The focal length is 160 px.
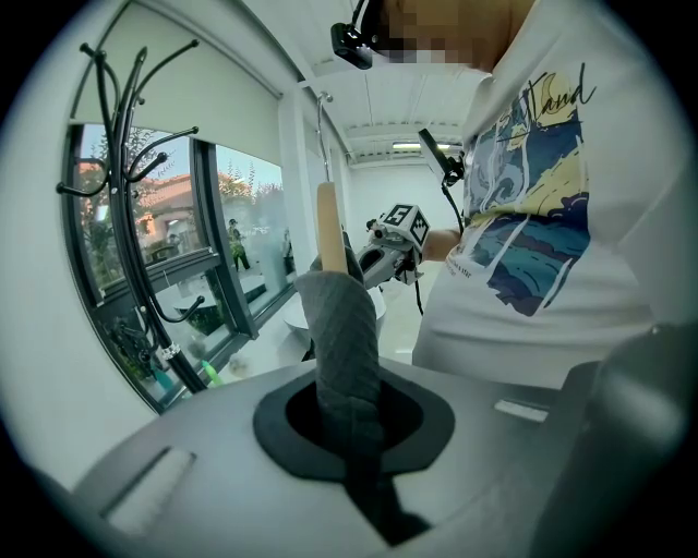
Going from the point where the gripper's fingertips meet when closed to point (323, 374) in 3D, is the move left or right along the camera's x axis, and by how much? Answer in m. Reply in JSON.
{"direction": "left", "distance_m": 0.020}

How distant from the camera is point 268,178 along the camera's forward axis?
138.0cm

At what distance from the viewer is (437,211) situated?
3.94 meters

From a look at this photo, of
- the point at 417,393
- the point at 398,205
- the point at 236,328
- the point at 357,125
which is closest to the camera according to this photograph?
the point at 417,393

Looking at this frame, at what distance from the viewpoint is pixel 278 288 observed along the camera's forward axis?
167.4cm

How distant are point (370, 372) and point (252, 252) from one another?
149.7cm

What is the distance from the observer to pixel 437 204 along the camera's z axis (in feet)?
12.69

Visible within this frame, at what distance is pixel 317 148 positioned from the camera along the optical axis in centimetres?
227.7

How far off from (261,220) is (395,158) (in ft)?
12.54

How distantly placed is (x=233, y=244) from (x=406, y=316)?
1978mm

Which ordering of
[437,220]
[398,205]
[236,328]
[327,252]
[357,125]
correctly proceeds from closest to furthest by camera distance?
[327,252], [398,205], [236,328], [357,125], [437,220]

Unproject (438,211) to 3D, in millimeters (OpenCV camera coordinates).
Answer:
(2397, -1706, 3934)

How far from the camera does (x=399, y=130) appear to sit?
242.2cm

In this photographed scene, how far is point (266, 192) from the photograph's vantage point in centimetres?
138.9

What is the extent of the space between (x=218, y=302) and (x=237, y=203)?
2.473ft

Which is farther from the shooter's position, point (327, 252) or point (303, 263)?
point (303, 263)

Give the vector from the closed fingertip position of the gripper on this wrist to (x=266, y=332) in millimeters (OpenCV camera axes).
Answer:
(-649, 393, 1040)

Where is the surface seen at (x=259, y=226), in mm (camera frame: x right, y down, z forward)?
(-821, -447, 1344)

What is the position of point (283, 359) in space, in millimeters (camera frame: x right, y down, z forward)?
(-436, 550, 961)

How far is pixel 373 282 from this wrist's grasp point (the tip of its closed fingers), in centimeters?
18.3

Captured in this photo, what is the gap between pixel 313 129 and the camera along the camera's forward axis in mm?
2030

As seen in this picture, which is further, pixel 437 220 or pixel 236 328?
pixel 437 220

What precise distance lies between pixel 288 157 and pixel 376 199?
10.089ft

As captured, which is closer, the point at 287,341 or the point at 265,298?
the point at 287,341

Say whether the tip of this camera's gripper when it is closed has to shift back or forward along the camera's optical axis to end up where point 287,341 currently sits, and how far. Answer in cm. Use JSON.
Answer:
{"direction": "forward", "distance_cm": 99.1}

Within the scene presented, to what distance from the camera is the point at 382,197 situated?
3.96 metres

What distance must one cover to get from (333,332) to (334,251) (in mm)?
47
